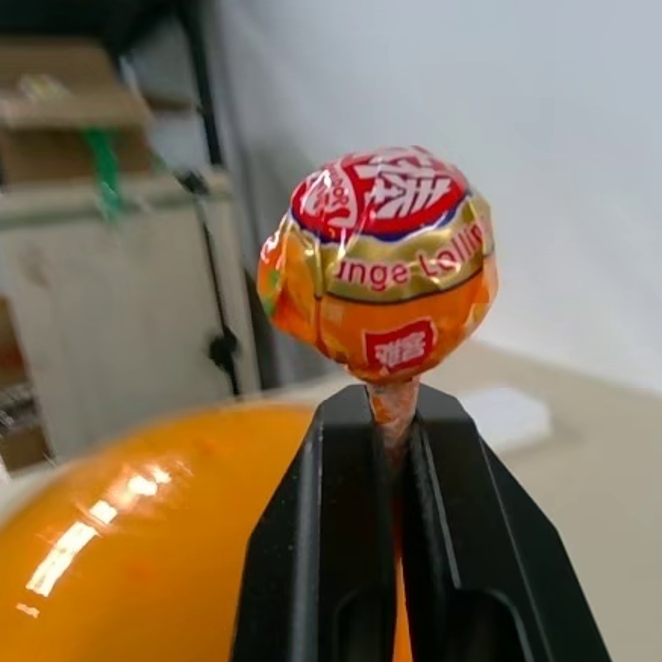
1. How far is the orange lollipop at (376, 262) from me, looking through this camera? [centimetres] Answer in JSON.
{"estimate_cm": 7}
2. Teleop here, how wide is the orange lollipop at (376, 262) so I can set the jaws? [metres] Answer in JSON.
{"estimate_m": 0.03}
